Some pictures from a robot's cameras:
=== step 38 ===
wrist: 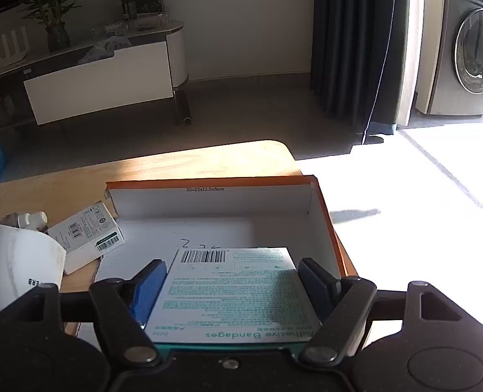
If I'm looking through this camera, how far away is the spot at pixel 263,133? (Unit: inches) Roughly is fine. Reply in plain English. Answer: Maybe 49 inches.
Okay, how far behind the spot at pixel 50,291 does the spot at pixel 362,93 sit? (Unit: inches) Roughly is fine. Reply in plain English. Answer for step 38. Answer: Looks like 41 inches.
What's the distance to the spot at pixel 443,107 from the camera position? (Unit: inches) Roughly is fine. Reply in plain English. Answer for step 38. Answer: 53 inches or so.
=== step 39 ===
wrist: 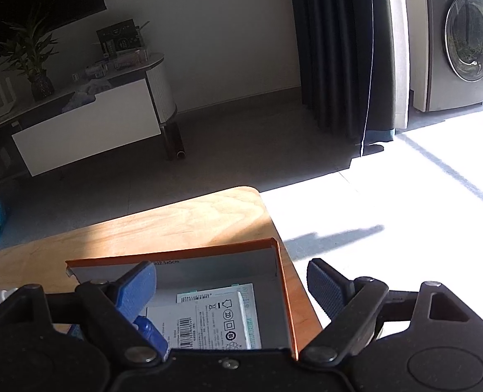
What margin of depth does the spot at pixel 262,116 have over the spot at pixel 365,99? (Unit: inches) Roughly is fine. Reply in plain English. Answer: My estimate is 21 inches.
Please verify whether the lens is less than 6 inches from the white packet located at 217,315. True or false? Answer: False
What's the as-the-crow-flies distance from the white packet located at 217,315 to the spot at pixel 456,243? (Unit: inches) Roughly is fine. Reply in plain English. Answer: It's about 33 inches.
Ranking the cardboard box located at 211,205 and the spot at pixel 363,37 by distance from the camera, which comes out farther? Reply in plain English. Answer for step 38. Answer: It's the spot at pixel 363,37.
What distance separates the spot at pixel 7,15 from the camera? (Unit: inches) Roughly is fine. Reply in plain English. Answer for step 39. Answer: About 37 inches from the camera.
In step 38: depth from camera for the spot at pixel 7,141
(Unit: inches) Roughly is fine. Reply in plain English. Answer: Depth: 48 inches.
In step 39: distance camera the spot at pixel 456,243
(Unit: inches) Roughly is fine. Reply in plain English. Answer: Depth: 29 inches.
